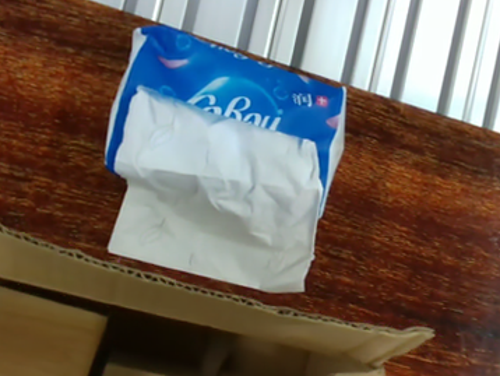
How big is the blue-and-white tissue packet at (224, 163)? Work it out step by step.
Physical span ≈ 14.1 cm
Edge pixels: (109, 131), (327, 192)
Span in the image = sqrt((327 - 109)^2 + (192 - 131)^2) = 226 px
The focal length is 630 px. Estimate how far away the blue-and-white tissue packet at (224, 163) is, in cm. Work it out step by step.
Depth = focal length * physical span / span in the image = 630 * 14.1 / 226 = 39.3 cm
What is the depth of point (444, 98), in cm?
49.5
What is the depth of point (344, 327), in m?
0.261
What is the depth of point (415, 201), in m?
0.486
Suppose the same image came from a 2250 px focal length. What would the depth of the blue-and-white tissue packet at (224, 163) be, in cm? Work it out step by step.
Depth = focal length * physical span / span in the image = 2250 * 14.1 / 226 = 140.4 cm
